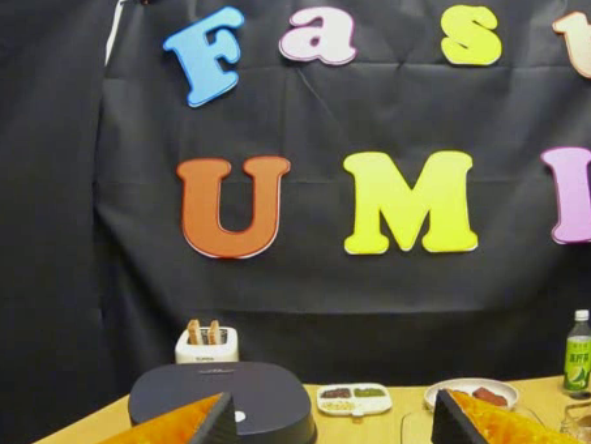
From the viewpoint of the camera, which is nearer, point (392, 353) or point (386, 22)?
point (392, 353)

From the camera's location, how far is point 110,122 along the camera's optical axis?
115.9cm

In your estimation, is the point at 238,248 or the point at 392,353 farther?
the point at 238,248

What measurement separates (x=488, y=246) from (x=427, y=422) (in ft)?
1.792

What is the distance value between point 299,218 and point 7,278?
0.800 metres

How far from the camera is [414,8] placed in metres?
1.090

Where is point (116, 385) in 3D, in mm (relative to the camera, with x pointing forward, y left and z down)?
(1088, 555, 555)

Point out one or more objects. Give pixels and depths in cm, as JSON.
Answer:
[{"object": "rice cooker", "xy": [270, 418], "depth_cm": 38.3}, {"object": "white toaster", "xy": [206, 342], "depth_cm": 82.1}, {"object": "green bottle", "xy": [579, 353], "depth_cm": 67.5}]

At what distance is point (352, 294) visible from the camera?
104.0cm

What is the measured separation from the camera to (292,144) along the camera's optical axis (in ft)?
3.690

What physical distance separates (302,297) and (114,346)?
60.0 cm

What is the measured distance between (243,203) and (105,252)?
17.63 inches

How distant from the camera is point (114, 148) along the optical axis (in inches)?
45.19

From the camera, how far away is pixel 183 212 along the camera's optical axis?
113.4 centimetres

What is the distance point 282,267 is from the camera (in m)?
1.084

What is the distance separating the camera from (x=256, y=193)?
1119 millimetres

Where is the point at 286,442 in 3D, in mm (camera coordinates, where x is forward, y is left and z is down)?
(364, 16, 250)
